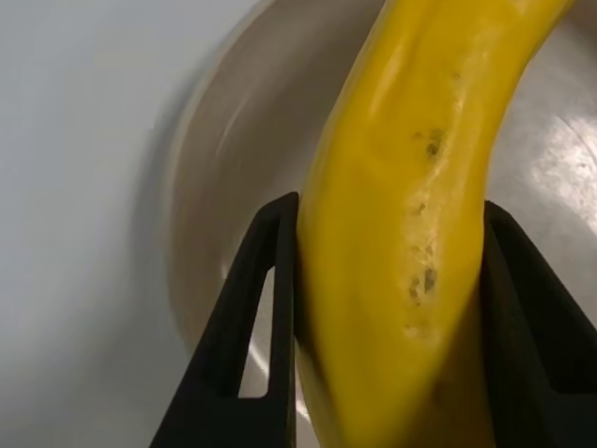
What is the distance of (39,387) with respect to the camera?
0.239 meters

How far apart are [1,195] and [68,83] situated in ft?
0.172

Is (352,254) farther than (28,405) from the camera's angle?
No

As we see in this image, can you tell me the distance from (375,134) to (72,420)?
0.638 ft

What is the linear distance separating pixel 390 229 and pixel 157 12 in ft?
0.615

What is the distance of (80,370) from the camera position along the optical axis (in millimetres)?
240

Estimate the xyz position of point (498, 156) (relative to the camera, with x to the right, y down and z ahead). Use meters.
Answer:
(0.079, -0.026, 0.234)

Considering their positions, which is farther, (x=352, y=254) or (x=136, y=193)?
(x=136, y=193)

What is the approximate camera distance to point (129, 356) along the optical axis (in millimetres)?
240

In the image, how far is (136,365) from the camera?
0.786 ft

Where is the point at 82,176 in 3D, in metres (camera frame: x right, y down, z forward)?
(-0.086, -0.019, 0.246)

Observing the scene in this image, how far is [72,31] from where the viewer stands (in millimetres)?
250

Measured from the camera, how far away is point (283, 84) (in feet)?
0.760

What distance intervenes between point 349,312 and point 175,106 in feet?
0.553

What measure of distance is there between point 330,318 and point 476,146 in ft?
0.121

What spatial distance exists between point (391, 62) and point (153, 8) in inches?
6.95

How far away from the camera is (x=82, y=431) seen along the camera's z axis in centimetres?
23.8

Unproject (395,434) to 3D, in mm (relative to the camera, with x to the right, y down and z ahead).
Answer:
(16, 34, 97)

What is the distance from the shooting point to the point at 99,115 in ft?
0.811

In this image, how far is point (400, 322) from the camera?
0.096m

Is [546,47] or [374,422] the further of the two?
[546,47]
